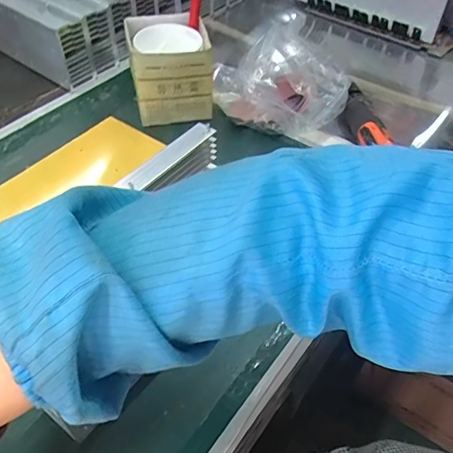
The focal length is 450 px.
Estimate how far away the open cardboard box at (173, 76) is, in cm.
63.4
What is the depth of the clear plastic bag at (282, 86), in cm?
61.1
